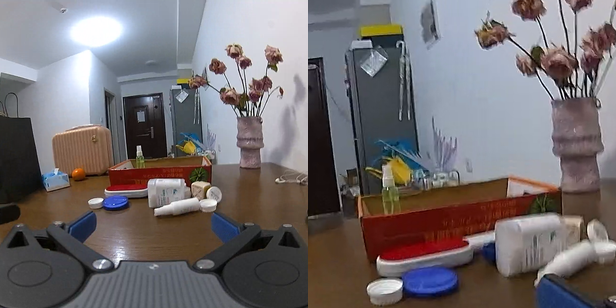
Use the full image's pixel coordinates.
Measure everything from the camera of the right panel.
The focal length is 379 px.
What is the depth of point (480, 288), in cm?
42.0
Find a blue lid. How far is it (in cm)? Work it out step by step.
Location: (430, 280)
Opposite edges: (402, 283), (458, 283)
Size in the image = 458 - 402 = 56 px
Real size ≈ 6.4 cm
Distance from the camera = focal length × real size / size in the image = 379 × 6.4 / 56 = 43.3 cm
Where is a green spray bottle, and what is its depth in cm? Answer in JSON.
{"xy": [389, 191], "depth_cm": 72.6}
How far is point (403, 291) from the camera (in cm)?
43.2
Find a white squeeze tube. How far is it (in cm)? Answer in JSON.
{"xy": [571, 259], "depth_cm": 40.7}
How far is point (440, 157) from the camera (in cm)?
284.5
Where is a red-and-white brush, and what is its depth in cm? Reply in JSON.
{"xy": [424, 256], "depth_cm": 48.0}
